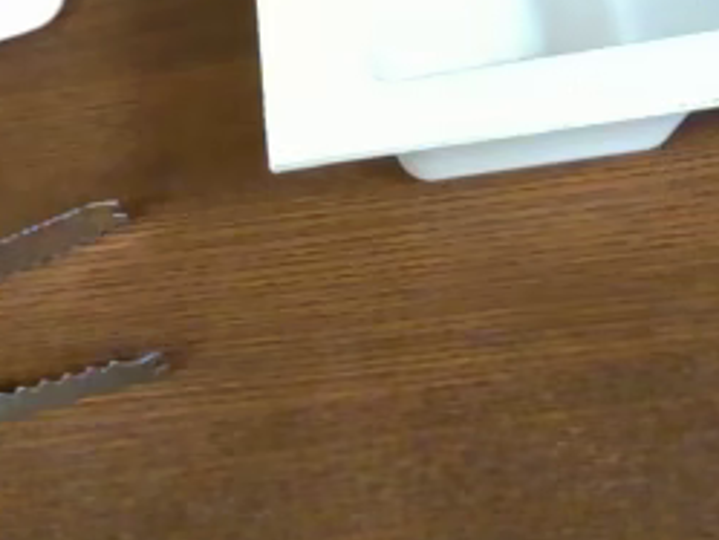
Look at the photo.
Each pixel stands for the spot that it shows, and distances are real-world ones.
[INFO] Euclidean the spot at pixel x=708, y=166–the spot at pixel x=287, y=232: 9.2 centimeters
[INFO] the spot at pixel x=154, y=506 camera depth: 18.3 centimeters
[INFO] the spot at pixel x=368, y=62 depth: 17.2 centimeters
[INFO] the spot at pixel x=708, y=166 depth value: 20.9 centimeters
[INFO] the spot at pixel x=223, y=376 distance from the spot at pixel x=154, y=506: 3.0 centimeters
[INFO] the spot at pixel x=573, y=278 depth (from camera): 19.9 centimeters
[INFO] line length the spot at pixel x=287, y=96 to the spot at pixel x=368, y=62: 1.7 centimeters
